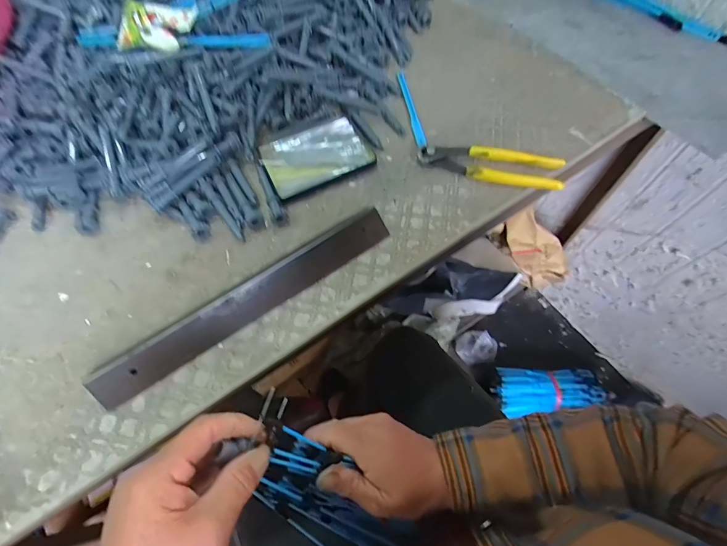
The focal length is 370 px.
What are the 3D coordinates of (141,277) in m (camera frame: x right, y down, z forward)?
(-0.242, 0.004, 0.398)

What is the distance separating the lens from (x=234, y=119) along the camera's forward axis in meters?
0.449

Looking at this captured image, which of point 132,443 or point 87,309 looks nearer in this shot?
point 132,443

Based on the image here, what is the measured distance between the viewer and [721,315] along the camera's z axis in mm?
678

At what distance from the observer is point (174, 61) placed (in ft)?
1.562

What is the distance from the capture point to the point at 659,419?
29.1 cm

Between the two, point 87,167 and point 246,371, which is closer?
point 246,371

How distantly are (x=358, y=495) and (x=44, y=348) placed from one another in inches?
13.50

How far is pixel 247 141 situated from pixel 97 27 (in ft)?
0.972

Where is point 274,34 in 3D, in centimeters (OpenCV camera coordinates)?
(-12.2, -32.7, 50.2)

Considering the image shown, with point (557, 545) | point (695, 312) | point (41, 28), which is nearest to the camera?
point (557, 545)

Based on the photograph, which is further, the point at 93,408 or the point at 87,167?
the point at 87,167

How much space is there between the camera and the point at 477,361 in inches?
40.91

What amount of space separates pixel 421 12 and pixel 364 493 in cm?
63.8

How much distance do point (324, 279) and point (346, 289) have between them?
2.7 cm

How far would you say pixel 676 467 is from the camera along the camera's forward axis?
0.251 meters

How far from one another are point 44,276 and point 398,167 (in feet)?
1.378

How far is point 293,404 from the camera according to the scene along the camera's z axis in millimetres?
1033

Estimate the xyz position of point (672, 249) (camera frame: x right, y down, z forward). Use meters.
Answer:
(0.600, -0.046, 0.710)

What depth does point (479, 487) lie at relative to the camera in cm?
29.1

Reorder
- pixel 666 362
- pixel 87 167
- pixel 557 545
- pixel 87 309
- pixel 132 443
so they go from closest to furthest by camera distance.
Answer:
pixel 557 545 < pixel 132 443 < pixel 87 309 < pixel 87 167 < pixel 666 362

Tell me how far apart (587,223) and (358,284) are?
2.365 feet

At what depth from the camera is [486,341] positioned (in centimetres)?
106.4
